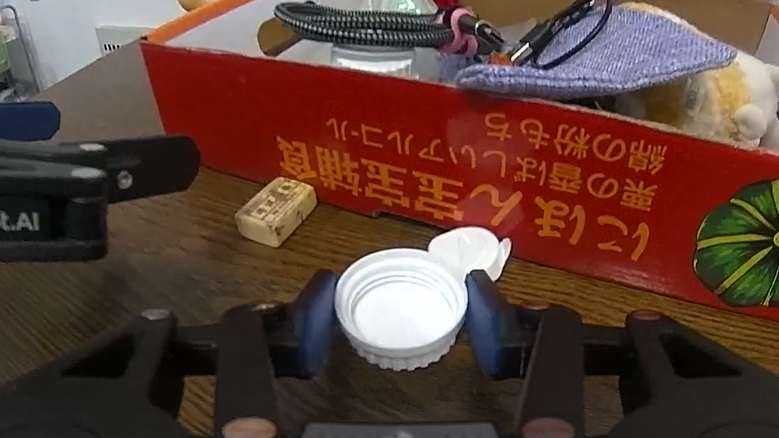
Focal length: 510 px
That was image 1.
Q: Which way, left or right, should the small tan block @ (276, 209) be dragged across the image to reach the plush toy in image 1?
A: right
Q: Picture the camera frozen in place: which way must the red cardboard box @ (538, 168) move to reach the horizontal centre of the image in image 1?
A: left
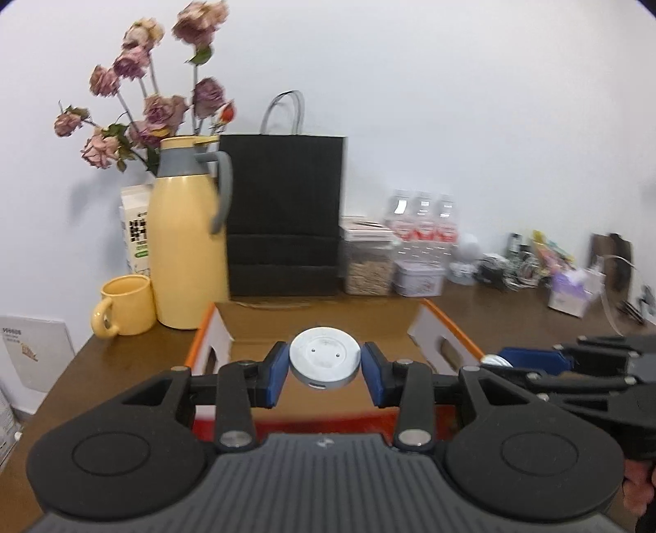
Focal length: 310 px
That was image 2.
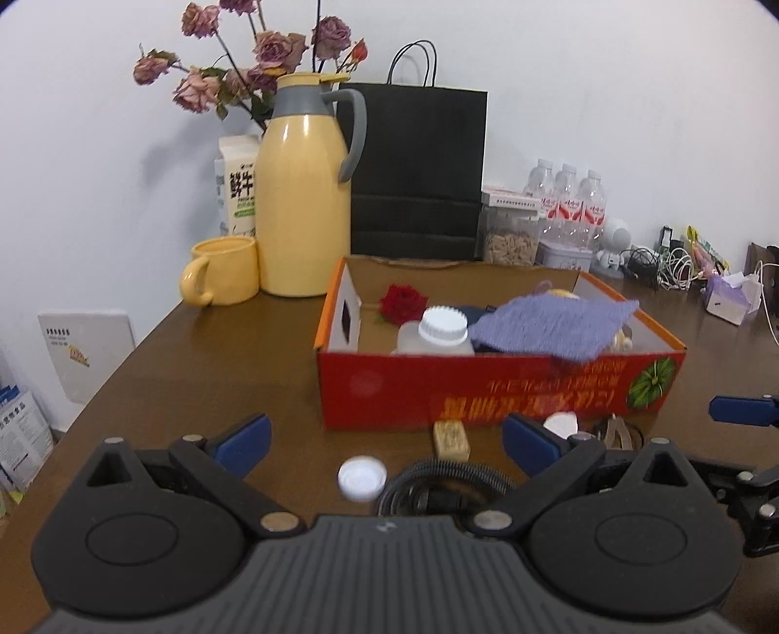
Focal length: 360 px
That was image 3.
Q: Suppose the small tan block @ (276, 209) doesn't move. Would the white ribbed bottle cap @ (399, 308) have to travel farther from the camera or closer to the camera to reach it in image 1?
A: farther
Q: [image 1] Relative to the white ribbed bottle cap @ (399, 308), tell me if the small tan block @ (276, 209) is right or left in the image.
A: left
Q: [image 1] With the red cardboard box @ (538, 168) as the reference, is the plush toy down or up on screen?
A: up
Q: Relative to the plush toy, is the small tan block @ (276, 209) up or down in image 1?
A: down
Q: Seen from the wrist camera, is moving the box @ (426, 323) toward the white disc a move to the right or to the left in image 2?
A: left
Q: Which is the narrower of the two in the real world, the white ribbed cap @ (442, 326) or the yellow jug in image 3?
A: white ribbed cap
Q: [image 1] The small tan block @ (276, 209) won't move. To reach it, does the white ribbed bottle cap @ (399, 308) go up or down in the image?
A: up
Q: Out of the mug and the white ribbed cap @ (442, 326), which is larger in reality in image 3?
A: mug
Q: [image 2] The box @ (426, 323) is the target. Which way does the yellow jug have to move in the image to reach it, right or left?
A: right
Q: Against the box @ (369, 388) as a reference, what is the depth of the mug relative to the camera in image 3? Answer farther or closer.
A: farther
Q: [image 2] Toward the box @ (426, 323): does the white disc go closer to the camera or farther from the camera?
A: farther
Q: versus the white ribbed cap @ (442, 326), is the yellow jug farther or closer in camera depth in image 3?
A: farther
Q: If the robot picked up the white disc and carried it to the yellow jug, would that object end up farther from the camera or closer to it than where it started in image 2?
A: farther
